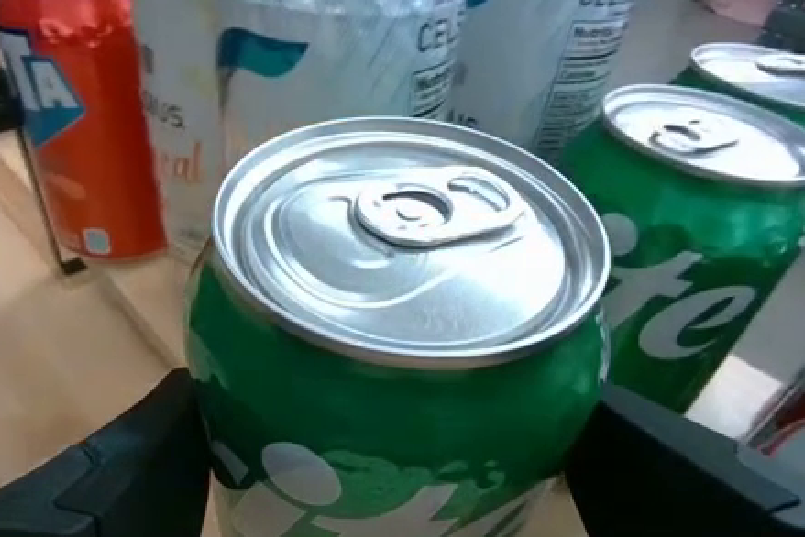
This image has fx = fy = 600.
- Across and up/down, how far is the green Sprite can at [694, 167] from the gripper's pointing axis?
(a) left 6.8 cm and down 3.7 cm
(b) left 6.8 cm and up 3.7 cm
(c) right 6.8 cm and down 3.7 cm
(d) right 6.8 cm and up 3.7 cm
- d
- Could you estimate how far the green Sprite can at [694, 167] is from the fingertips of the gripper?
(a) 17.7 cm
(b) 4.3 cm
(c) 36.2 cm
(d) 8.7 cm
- d
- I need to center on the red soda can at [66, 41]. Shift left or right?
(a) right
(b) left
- b
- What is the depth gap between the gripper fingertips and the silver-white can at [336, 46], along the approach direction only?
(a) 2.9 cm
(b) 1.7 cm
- a
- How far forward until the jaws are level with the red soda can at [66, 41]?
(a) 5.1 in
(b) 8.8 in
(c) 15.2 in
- a
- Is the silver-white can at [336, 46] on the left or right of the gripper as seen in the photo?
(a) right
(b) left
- b
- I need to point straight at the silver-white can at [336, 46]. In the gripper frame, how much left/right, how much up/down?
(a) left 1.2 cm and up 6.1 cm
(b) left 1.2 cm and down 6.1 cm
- a
